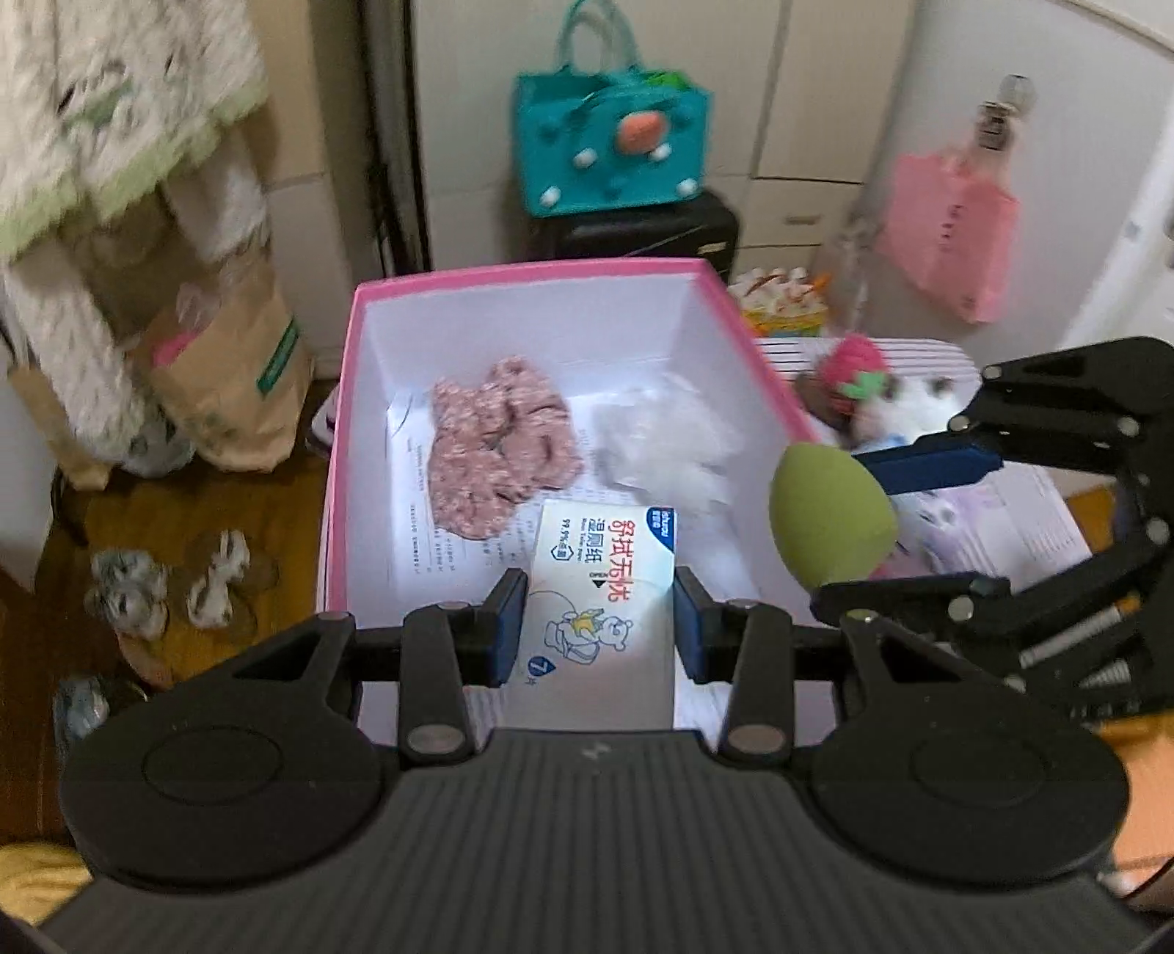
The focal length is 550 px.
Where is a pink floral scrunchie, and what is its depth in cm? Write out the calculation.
Pixel: (500, 448)
Edge pixels: (427, 475), (570, 422)
Size in pixels = sqrt((570 - 427)**2 + (475 - 422)**2) = 153 px
Physical size ~ 9.2 cm
Distance from the camera = focal length * physical size / size in pixels = 550 * 9.2 / 153 = 33.1 cm
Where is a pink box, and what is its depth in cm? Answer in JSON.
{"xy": [514, 276], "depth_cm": 29.9}
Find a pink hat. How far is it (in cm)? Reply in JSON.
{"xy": [855, 359], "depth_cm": 38.4}
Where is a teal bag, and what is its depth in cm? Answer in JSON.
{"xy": [613, 144], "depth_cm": 72.9}
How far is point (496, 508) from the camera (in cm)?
30.1
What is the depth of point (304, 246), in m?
0.98
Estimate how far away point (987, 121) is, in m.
0.68
